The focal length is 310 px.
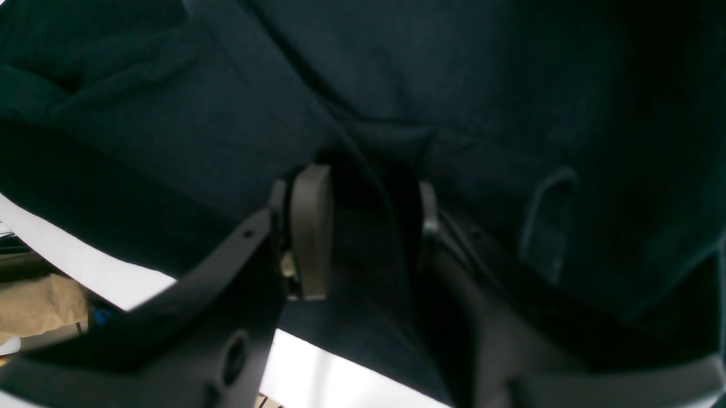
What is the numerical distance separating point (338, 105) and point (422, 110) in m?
0.035

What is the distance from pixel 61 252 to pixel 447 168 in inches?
13.03

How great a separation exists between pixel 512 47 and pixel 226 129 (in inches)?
4.84

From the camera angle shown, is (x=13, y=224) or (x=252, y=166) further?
(x=13, y=224)

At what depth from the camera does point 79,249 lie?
25.5 centimetres

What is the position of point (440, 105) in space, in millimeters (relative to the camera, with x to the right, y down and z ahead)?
(29, -37, 115)

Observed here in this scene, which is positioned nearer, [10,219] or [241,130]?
[241,130]

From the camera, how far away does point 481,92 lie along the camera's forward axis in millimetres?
110

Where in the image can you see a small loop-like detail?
[547,221]

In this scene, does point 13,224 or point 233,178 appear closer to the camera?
point 233,178

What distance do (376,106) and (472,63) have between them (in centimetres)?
3.8

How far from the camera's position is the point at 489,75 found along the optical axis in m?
0.108

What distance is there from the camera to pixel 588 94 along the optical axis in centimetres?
10.0

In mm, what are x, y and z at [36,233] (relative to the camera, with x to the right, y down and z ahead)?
(-292, 26, 273)

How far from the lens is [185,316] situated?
0.182 ft

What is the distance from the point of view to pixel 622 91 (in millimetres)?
97

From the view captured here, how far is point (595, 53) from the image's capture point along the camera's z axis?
0.098m

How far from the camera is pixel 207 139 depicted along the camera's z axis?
149 millimetres
